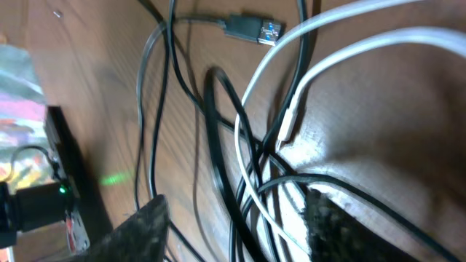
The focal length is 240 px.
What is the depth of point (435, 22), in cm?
9.5
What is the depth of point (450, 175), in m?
0.095
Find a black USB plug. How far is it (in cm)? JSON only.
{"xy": [251, 28], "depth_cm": 15.0}
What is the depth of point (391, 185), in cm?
10.9
